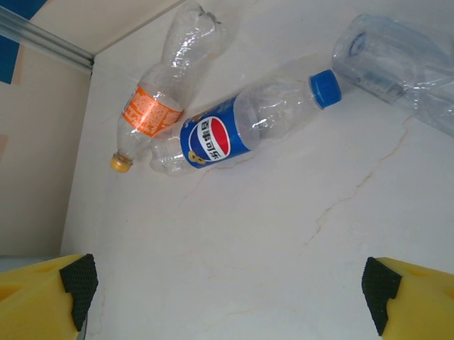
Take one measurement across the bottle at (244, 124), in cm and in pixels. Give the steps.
True size ~ 5.7 cm
Edge pixels: (232, 98), (255, 149)
Size in pixels = sqrt((255 - 232)**2 + (149 - 98)**2) = 56 px
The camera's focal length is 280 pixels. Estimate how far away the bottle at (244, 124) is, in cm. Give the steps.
Depth = focal length * true size / size in pixels = 280 * 5.7 / 56 = 28.5 cm
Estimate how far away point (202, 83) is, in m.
0.395
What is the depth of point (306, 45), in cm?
30.0
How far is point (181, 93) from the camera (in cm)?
38.4
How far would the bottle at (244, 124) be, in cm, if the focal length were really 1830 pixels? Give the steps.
Depth = focal length * true size / size in pixels = 1830 * 5.7 / 56 = 186.3 cm
